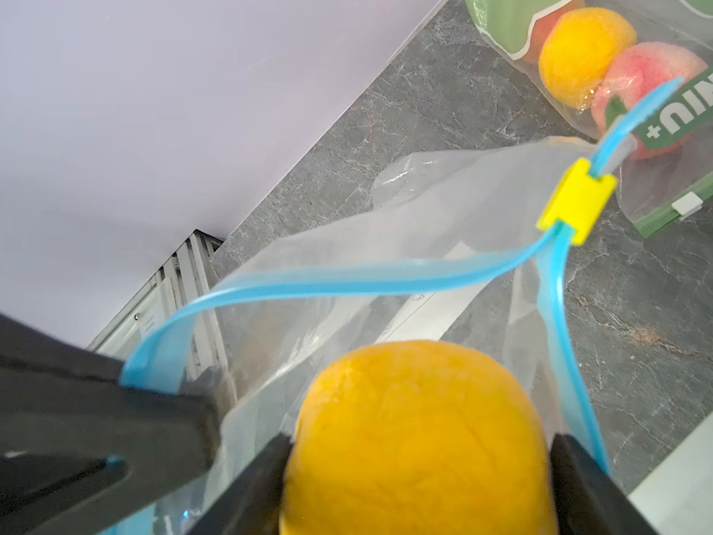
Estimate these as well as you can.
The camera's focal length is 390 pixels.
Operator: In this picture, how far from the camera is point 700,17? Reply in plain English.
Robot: 23.6 centimetres from the camera.
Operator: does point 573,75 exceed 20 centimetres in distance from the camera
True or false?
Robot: true
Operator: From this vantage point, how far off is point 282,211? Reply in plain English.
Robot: About 53.3 centimetres.
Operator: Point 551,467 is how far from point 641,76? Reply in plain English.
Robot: Just about 26.6 centimetres.
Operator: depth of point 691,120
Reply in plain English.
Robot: About 21.6 centimetres.
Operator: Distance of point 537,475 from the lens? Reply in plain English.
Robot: It's about 7.7 centimetres away.
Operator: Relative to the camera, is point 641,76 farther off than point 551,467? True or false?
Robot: true
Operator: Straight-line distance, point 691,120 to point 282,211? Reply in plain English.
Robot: Around 44.1 centimetres, point to point.
